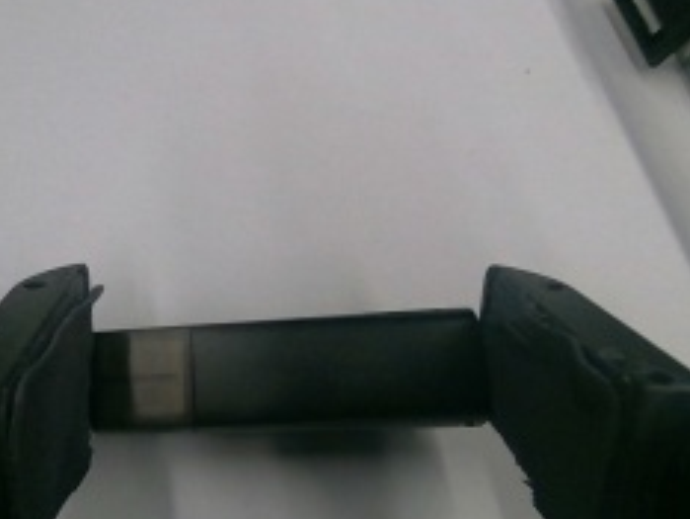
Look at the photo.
Tell me the distance from the viewpoint to the dark strip at <303, 369>. I need it in m.
About 0.087 m from the camera.
Tell me the distance from the viewpoint to the spot at <404, 321>. I need it in m.
About 0.091 m from the camera.
Tell me the distance from the viewpoint to the spot at <217, 298>. I need it in m.
About 0.121 m from the camera.
Tell me the distance from the viewpoint to the spot at <288, 449>. I need it in m.
About 0.112 m from the camera.
Tell me the distance from the viewpoint to the spot at <564, 111>. I need it in m.
About 0.162 m from the camera.
Tell me the distance from the viewpoint to the spot at <84, 72>. I need it in m.
About 0.136 m from the camera.
How far is the spot at <460, 381> from me, looking through this camera? I need it in m.
Its depth is about 0.090 m.
